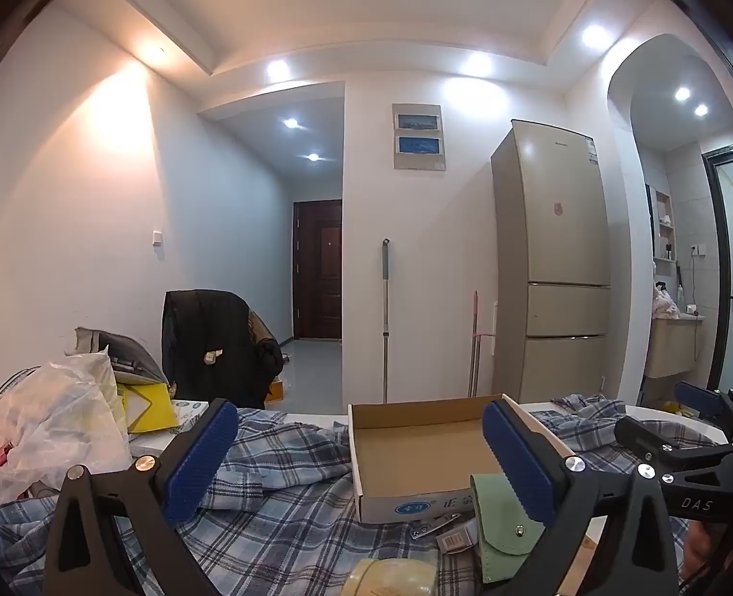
Q1. Guess how far the point at (139,289) is from the lens. Roughly is fine.
A1. From where the picture was taken, the point at (139,289) is about 1.5 meters away.

Q2. Guess how far the point at (310,310) is from the lens. Roughly is fine.
A2. From where the picture was taken, the point at (310,310) is about 4.4 meters away.

Q3. Guess how far the point at (437,80) is from the lens. Roughly is fine.
A3. From where the picture was taken, the point at (437,80) is about 1.6 meters away.

